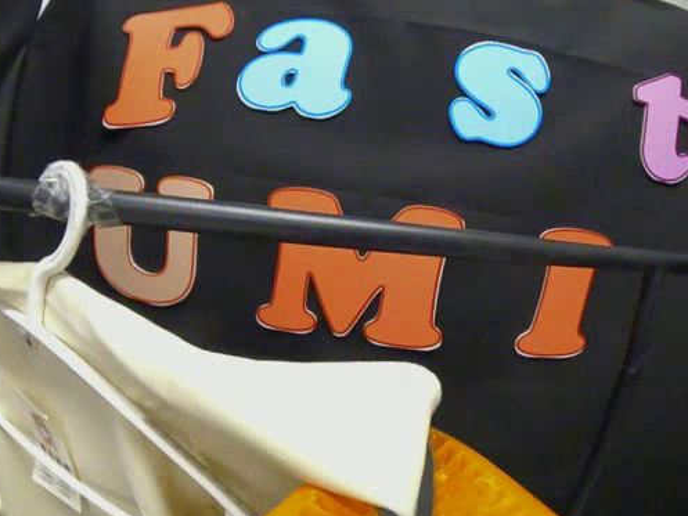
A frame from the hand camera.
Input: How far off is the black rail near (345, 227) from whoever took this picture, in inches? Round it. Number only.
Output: 10
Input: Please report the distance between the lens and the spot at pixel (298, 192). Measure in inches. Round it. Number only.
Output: 33
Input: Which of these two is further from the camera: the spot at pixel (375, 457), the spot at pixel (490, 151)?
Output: spot at pixel (490, 151)
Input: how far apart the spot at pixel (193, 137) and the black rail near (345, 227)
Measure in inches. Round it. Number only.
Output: 30
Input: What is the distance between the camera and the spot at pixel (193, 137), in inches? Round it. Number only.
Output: 34
